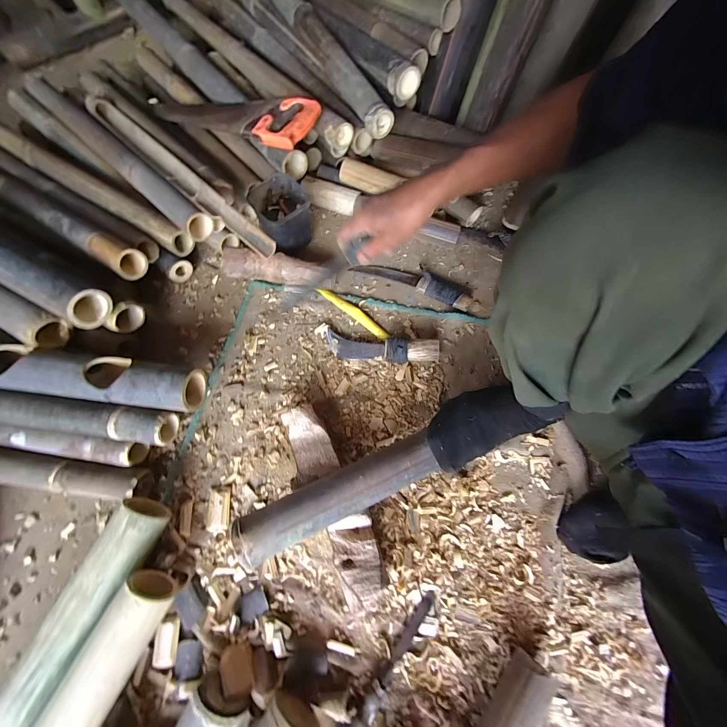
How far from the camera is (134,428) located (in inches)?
19.81

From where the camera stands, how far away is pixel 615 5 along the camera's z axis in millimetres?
669

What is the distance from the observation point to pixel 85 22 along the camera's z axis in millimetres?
1009

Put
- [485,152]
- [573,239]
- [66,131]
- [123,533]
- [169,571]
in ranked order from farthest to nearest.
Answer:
[66,131]
[169,571]
[123,533]
[485,152]
[573,239]

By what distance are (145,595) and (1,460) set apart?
0.364 m

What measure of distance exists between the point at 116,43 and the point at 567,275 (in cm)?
159.2

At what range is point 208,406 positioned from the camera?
0.608m

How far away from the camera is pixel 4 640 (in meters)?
0.476

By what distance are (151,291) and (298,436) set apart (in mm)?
503

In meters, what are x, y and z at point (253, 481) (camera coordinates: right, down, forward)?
(-0.201, 0.215, 0.560)

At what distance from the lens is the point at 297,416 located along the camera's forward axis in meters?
0.541

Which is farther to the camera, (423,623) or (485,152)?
(423,623)

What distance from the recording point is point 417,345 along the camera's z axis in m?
0.620

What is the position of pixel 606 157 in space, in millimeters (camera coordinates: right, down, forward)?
(121, -103, 153)

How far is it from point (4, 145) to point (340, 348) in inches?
38.24

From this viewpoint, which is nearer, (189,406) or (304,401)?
(189,406)

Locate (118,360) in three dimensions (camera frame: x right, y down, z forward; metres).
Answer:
(-0.435, -0.005, 0.546)

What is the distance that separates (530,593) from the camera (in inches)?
19.61

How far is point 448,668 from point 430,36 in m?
1.158

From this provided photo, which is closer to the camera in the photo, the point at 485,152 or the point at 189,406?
the point at 485,152

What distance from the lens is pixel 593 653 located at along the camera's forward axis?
1.535 feet

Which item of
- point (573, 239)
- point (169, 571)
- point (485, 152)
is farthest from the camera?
point (169, 571)

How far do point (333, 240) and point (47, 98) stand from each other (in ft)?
2.621
